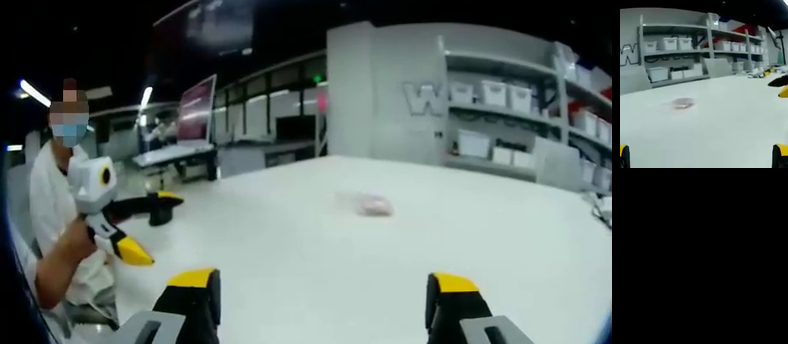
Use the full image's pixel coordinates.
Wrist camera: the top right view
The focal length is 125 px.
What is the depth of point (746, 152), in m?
0.163
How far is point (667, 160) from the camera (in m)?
0.160
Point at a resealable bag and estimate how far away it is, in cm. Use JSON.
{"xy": [683, 103], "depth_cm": 44.9}
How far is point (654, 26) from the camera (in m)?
1.726
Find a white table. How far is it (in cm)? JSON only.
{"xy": [704, 140], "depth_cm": 21.1}
